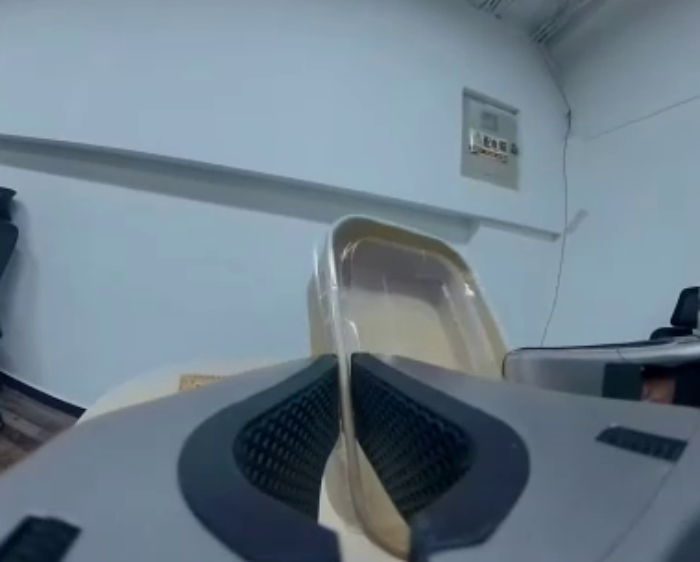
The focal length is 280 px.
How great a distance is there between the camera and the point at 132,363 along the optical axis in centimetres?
123.0

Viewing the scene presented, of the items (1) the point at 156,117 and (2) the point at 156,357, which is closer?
(1) the point at 156,117

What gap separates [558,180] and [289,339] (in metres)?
1.970

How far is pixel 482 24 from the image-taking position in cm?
131.8

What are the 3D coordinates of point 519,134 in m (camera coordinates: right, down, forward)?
(1.104, -0.882, 1.459)

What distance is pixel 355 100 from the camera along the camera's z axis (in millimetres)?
1198

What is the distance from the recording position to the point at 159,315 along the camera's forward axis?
1.241m

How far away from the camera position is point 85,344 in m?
1.157

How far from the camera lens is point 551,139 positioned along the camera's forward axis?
1528 millimetres

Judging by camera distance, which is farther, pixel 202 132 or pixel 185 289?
pixel 185 289

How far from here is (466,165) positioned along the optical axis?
1397 millimetres

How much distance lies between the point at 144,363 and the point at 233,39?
174.2 centimetres

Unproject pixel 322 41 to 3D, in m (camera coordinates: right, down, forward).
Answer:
(-0.134, -1.236, 1.108)

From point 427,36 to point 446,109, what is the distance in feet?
1.695

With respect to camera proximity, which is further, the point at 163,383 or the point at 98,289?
the point at 98,289

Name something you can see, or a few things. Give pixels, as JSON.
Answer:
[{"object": "container", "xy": [418, 300]}]

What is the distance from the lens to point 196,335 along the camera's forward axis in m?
1.296

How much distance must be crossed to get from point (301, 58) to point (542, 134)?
63.85 inches
